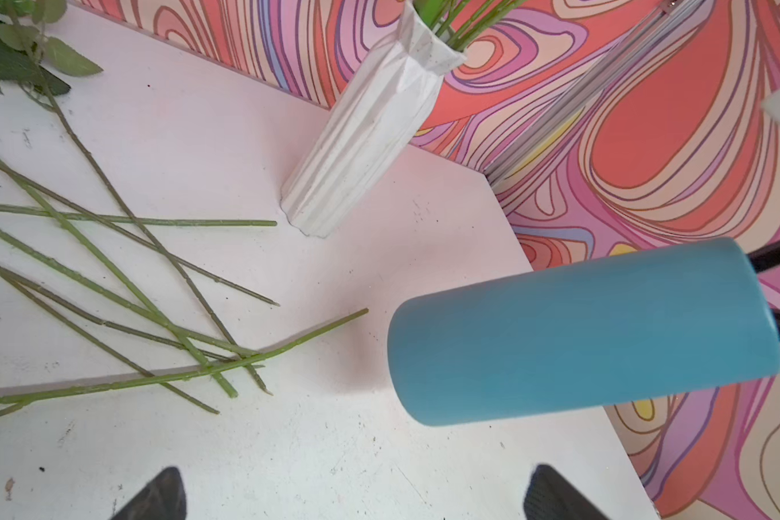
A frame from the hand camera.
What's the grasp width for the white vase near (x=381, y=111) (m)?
About 0.076 meters.
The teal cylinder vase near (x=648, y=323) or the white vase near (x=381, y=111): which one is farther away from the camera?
The white vase.
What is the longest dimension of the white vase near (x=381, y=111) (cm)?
About 23.1 centimeters.
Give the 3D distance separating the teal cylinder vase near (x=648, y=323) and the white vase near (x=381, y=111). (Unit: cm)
About 25.3 centimeters.
